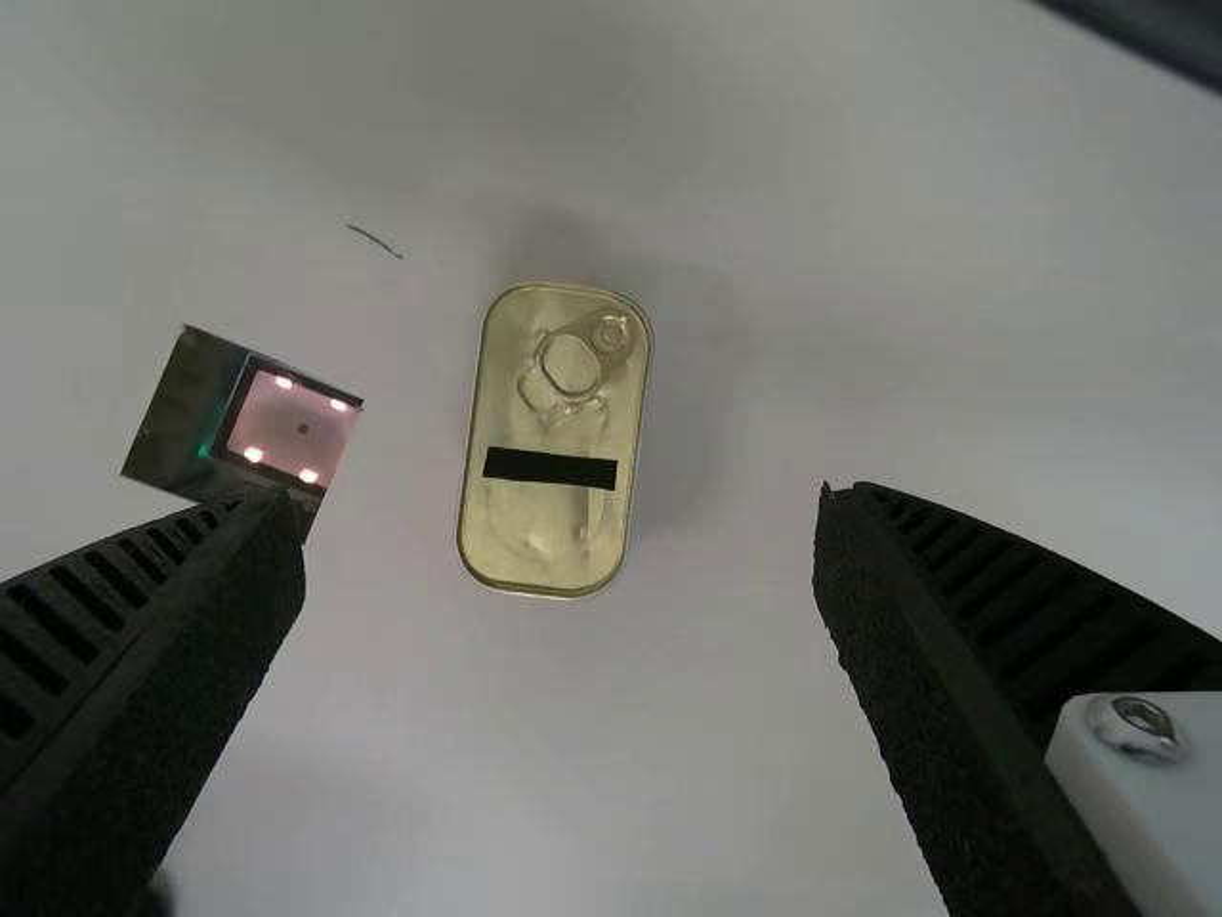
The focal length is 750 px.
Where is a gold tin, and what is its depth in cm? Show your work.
Pixel: (562, 373)
Edges: (534, 595), (573, 286)
Size in pixels = √((573 − 534)² + (595 − 286)²) = 311 px
Real size ≈ 10.1 cm
Distance = focal length × real size / size in pixels = 750 × 10.1 / 311 = 24.4 cm
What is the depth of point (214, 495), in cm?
27.8
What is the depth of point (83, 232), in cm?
26.9
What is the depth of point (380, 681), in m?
0.287
